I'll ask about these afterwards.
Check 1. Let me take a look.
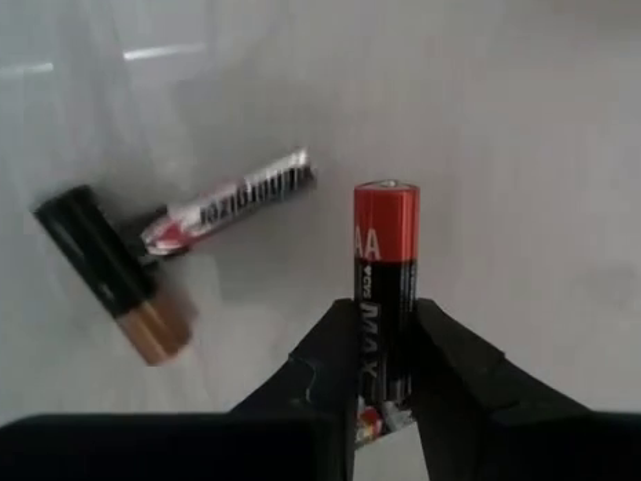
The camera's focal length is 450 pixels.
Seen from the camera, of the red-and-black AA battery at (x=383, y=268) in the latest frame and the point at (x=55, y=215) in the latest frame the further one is the point at (x=55, y=215) in the latest frame.
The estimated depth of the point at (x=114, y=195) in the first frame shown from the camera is 117 mm.
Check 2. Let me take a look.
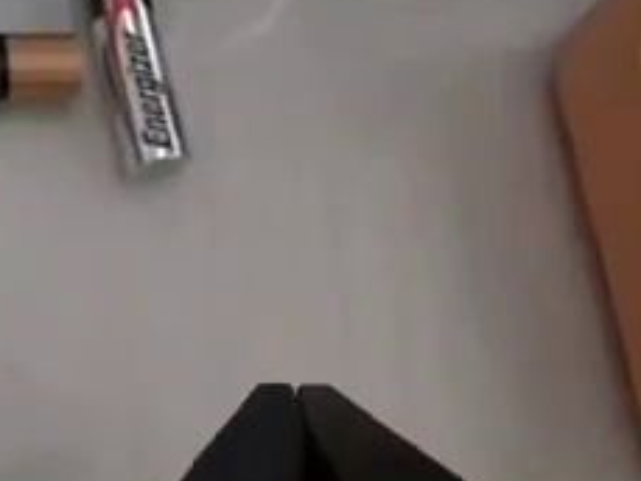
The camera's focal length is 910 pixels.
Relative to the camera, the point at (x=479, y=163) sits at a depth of 231 mm.
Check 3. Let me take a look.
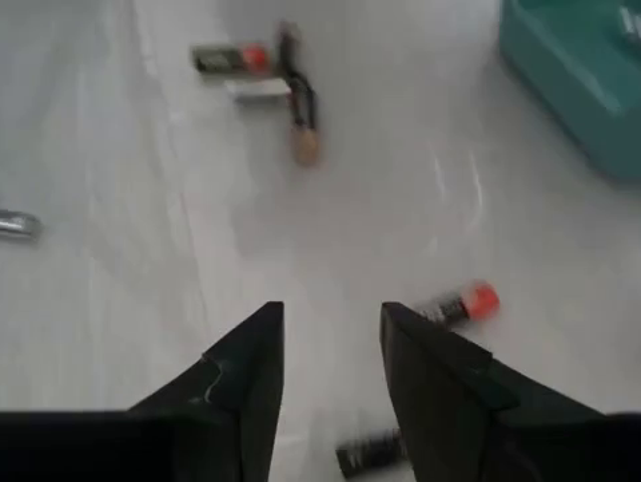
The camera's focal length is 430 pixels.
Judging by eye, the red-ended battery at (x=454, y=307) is 188 mm from the camera.
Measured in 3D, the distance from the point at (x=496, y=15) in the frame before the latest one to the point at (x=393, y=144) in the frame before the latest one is 51 mm.
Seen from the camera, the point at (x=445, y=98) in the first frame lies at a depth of 121 mm.
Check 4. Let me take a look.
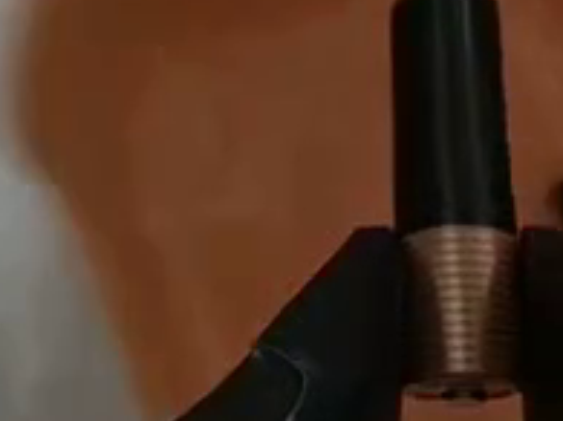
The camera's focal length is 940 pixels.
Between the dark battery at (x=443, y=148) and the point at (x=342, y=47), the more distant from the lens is the point at (x=342, y=47).
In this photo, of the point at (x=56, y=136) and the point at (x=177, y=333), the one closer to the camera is the point at (x=56, y=136).
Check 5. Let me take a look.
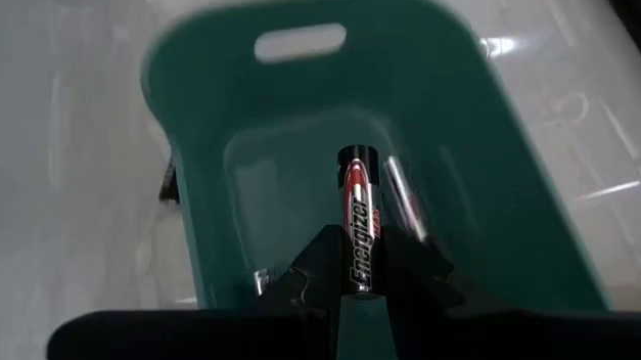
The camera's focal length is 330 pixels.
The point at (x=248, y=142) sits 146 mm from the camera.
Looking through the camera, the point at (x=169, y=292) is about 128 mm away.
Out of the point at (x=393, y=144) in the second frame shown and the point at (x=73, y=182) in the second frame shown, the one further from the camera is the point at (x=393, y=144) in the second frame shown.
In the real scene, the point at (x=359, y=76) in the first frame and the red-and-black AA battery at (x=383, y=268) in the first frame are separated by 57 mm, point to point.
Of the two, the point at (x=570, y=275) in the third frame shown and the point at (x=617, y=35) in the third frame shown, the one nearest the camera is the point at (x=570, y=275) in the third frame shown.
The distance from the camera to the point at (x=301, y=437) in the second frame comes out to 89 mm.
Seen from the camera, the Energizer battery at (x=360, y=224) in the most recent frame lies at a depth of 102 mm.
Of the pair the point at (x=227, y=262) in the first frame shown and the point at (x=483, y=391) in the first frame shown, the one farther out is the point at (x=227, y=262) in the first frame shown.
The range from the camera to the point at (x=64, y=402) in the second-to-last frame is 157 mm.
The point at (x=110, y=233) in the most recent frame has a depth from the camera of 133 mm.
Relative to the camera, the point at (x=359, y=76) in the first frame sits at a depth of 117 mm.
